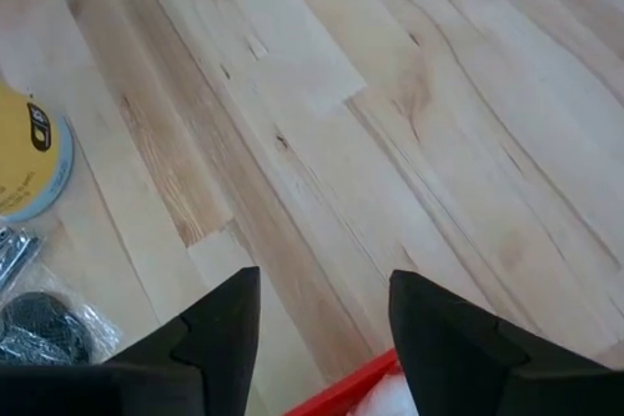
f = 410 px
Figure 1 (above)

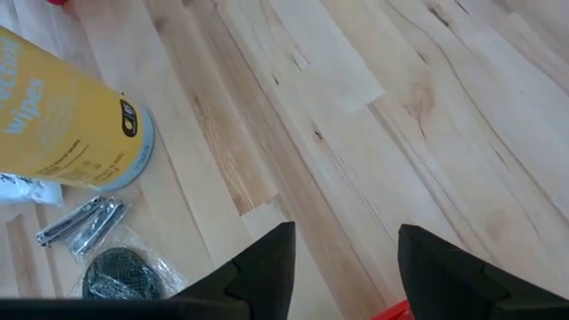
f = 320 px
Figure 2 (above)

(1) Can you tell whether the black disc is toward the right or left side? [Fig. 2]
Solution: left
